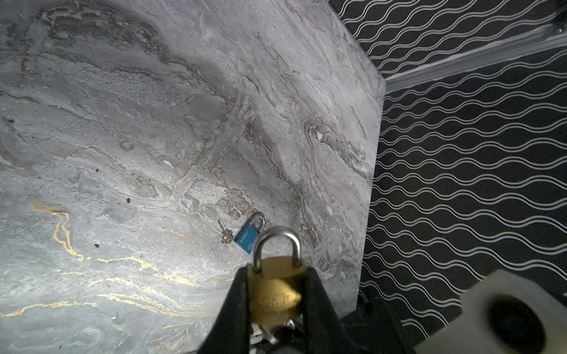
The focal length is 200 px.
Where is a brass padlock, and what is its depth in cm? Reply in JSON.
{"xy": [276, 275], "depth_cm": 8.0}
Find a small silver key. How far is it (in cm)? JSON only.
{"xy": [227, 232], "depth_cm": 32.9}
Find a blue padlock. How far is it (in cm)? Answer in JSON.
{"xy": [247, 235], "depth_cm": 33.9}
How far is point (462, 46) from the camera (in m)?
0.56
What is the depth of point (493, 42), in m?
0.53
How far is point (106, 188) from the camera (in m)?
0.23
